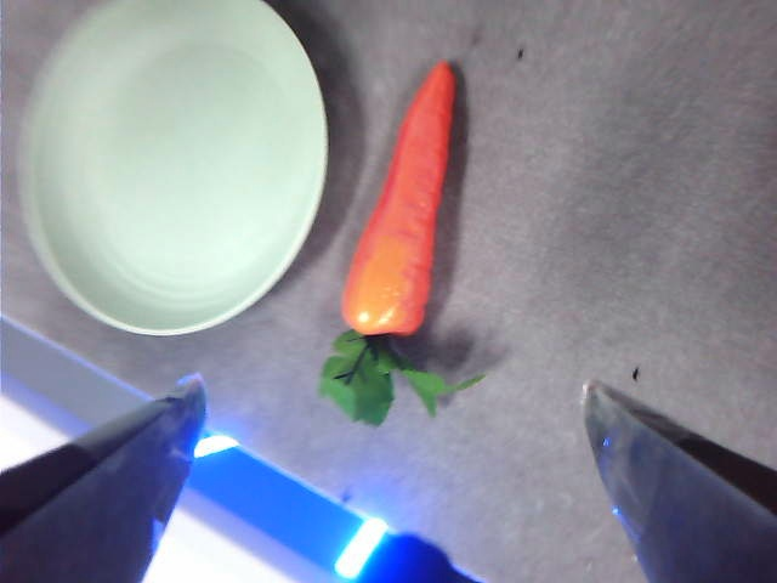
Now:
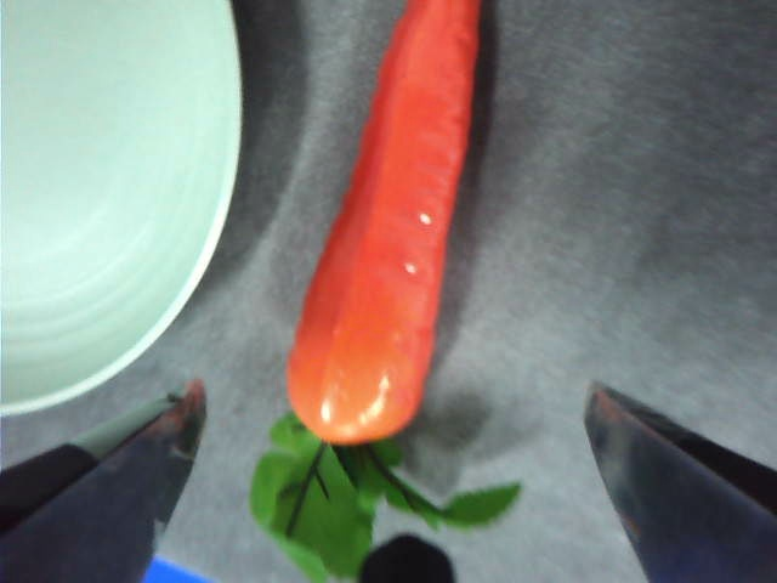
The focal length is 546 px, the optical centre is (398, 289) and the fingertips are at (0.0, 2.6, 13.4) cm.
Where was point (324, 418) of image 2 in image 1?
[361, 321]
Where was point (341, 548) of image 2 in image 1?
[371, 410]
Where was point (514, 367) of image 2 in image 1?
[488, 309]
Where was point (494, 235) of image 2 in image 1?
[471, 224]
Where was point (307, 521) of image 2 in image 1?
[350, 391]
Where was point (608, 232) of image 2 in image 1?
[540, 218]
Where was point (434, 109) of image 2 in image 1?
[424, 146]
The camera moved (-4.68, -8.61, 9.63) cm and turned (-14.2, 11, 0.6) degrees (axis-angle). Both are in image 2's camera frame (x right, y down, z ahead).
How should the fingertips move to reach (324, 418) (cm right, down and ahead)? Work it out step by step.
Same point in image 1: (361, 321)
Lens distortion: small
Without the rotation = (361, 321) rotated by (14.2, -11, -0.6) degrees = (250, 184)
Disparity in y = 184 - 418 = -234 px
Pixels from centre = 184 - 289 = -105 px
Depth = (focal length · move down - pixels from centre · move ahead) / disparity = (546 · (-8.61) - (-105) · 9.63) / (-234) = (-4701.06 - (-1011.15)) / (-234) = -3689.91 / (-234) = 15.8 cm
Right of the camera = (x - centre x) · depth / focal length = (324 - 398) · 15.8 / 546 = -2.1 cm
Down from the camera = (y - centre y) · depth / focal length = (418 - 289) · 15.8 / 546 = 3.7 cm
From the fingertips = (right, down, depth) - fingertips = (-2.1, 3.7, 15.8) - (0.0, 2.6, 13.4) = (-2.1, 1.1, 2.4) cm
Between the fingers? no
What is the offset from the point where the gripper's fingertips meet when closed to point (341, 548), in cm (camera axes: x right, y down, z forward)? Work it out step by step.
Same point in image 1: (371, 410)
Lens distortion: small
Without the rotation = (371, 410) rotated by (14.2, -11, -0.6) degrees = (266, 275)
Disparity in y = 275 - 548 = -273 px
Pixels from centre = 275 - 289 = -14 px
Depth = (focal length · move down - pixels from centre · move ahead) / disparity = (546 · (-8.61) - (-14) · 9.63) / (-273) = (-4701.06 - (-134.82)) / (-273) = -4566.24 / (-273) = 16.7 cm
Right of the camera = (x - centre x) · depth / focal length = (341 - 398) · 16.7 / 546 = -1.7 cm
Down from the camera = (y - centre y) · depth / focal length = (548 - 289) · 16.7 / 546 = 7.9 cm
From the fingertips = (right, down, depth) - fingertips = (-1.7, 7.9, 16.7) - (0.0, 2.6, 13.4) = (-1.7, 5.3, 3.3) cm
Between the fingers? no
